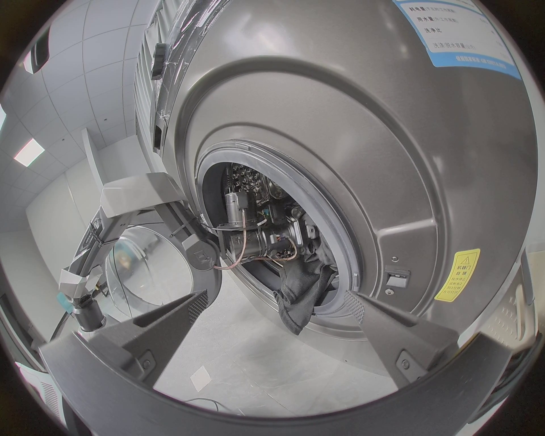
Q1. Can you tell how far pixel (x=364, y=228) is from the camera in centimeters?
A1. Approximately 9.8 cm

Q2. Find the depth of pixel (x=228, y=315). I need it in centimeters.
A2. Approximately 65.0 cm

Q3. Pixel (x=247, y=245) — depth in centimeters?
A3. Approximately 23.0 cm

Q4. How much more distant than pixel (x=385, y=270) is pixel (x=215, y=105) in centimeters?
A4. Approximately 2.0 cm

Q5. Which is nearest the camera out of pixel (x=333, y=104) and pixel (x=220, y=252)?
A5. Pixel (x=333, y=104)

